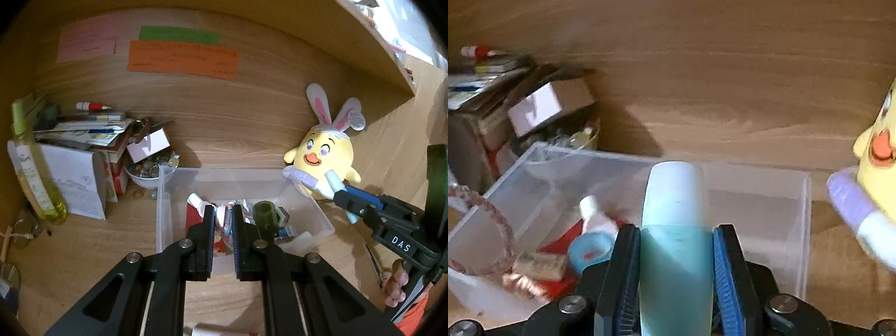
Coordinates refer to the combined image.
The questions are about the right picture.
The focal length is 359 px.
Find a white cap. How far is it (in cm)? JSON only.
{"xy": [674, 195], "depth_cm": 12.8}
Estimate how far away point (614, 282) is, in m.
0.088
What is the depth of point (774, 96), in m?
0.355
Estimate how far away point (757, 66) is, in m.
0.344
